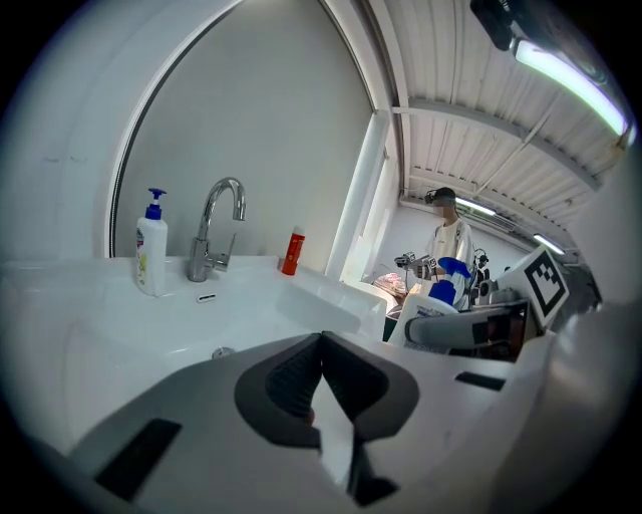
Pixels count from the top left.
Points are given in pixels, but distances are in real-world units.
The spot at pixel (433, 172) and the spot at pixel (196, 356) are 158.2 inches apart.
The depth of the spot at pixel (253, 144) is 19.6 inches.
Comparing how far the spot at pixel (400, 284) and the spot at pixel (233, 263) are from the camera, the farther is the spot at pixel (400, 284).
